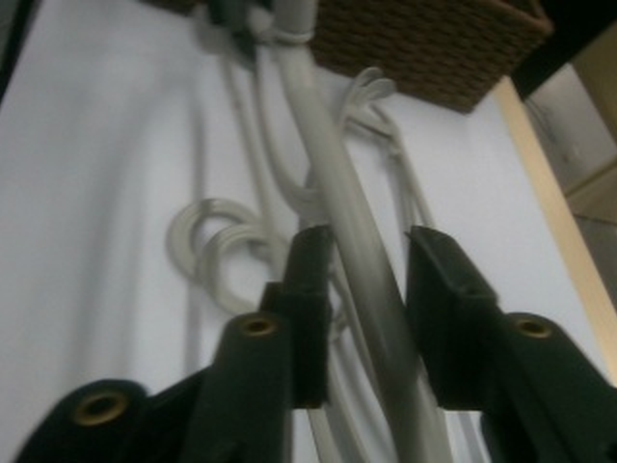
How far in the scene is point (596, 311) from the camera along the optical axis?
1.459 feet

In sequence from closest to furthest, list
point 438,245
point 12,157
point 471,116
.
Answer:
1. point 438,245
2. point 12,157
3. point 471,116

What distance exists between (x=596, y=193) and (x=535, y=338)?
2.02 m

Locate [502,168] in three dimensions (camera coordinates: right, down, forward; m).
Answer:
(0.225, -0.073, 0.475)

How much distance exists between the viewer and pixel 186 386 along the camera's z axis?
6.5cm

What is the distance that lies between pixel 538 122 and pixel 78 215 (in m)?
2.36

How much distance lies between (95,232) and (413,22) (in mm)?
330

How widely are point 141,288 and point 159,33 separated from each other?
0.23 meters

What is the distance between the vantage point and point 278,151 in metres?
0.33

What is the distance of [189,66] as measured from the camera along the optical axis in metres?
0.35

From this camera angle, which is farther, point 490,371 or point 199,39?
point 199,39

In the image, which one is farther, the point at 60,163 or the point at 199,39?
the point at 199,39

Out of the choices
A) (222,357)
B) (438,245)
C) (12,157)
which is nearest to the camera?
(222,357)

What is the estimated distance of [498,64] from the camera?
0.44m

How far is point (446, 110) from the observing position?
1.588ft

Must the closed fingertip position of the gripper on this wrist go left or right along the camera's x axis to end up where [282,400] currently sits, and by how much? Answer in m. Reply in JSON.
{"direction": "left", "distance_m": 0.018}

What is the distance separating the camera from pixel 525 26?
1.313 ft

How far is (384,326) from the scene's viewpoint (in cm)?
9.5

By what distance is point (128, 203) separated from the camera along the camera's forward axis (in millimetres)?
269

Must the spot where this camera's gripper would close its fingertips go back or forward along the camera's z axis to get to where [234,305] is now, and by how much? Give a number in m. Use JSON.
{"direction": "forward", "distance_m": 0.134}

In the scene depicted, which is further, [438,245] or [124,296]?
[124,296]

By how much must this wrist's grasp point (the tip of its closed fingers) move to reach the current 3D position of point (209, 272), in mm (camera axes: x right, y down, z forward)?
(-73, 18, 140)

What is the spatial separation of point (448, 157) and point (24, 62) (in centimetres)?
37.3

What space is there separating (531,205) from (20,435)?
0.48 metres

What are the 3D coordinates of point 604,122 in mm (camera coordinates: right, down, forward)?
(1179, -435, 1598)

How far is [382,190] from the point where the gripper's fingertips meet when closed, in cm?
27.1

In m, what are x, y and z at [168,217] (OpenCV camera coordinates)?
(-0.090, -0.009, 0.276)
